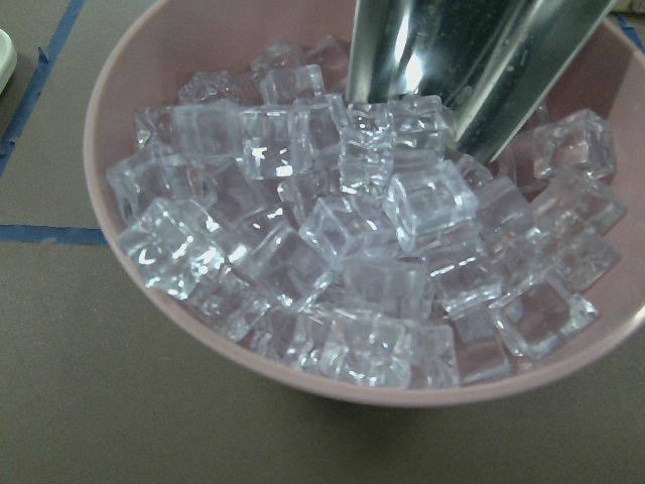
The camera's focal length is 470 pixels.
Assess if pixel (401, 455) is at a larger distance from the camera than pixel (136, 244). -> Yep
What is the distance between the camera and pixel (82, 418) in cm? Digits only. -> 20.0
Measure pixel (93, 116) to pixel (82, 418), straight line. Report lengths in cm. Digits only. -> 12.8
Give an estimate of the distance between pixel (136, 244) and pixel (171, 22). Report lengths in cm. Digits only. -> 10.3
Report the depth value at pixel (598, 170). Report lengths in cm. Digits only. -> 18.6
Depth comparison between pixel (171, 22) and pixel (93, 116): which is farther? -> pixel (171, 22)
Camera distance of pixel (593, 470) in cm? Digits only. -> 19.7
